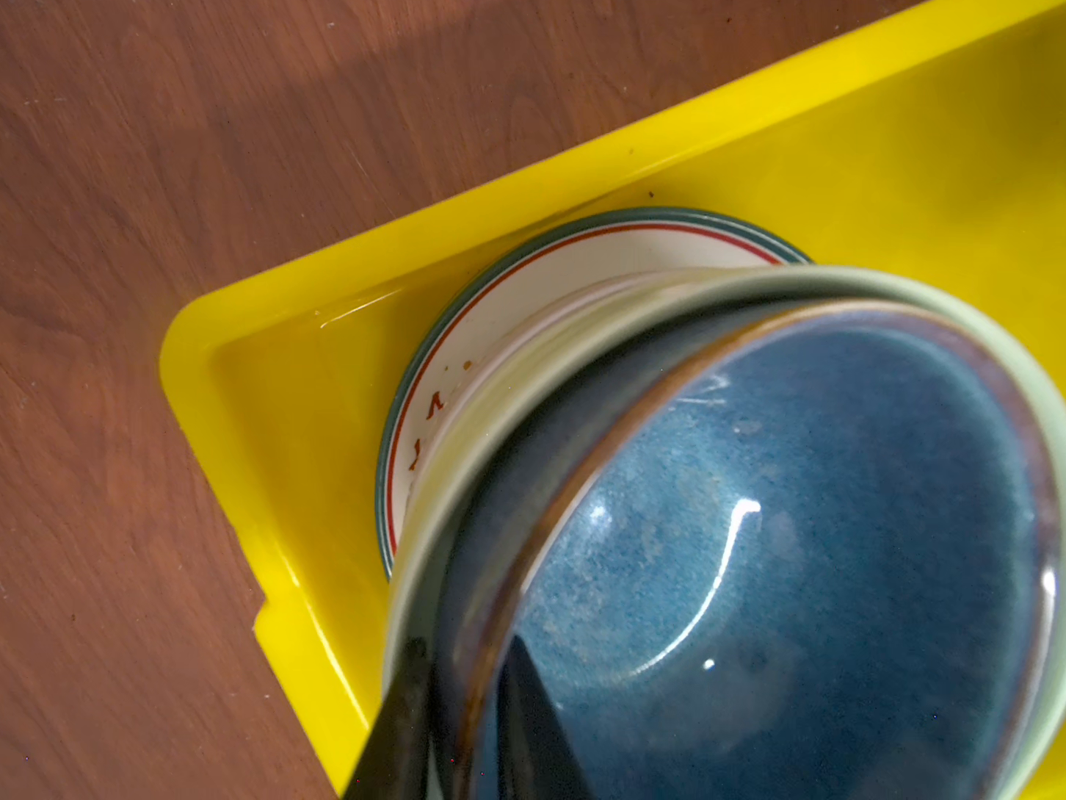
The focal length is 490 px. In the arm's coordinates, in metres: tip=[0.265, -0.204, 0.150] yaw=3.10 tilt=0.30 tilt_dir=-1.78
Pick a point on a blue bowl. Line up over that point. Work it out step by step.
Blue bowl: at (756, 541)
Spot straight below the gripper: (464, 664)
Gap right in the image ≈ 0.087 m
Gap up in the image ≈ -0.002 m
Image right, in the arm's axes = (cos(yaw), sin(yaw)) = (cos(3.10), sin(3.10)) = (-0.999, 0.042)
Image up, in the arm's axes = (-sin(yaw), cos(yaw)) = (-0.042, -0.999)
Move = gap right × image right + gap up × image up = 0.087 × (-0.999, 0.042) + (-0.002) × (-0.042, -0.999) = (-0.087, 0.006) m
Goal = tip + move = (0.265, -0.204) + (-0.087, 0.006) = (0.178, -0.198) m
Distance to move = √((-0.087)² + 0.006²) = 0.087 m
Lined up before moving (within 0.02 m)? 0.087 ≥ 0.02, so no
